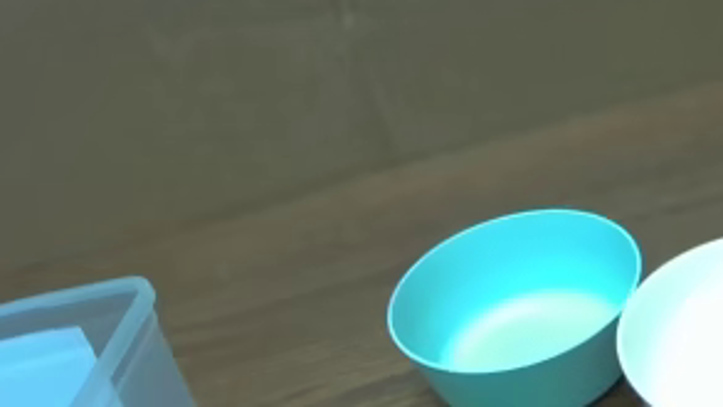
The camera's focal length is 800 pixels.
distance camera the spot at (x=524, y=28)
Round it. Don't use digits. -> Twenty-three inches
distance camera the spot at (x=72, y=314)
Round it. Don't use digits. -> Sixteen inches
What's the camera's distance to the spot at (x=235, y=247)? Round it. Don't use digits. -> Twenty-four inches
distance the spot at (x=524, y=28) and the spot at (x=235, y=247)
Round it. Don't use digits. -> Eleven inches
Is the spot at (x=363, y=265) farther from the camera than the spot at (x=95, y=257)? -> No
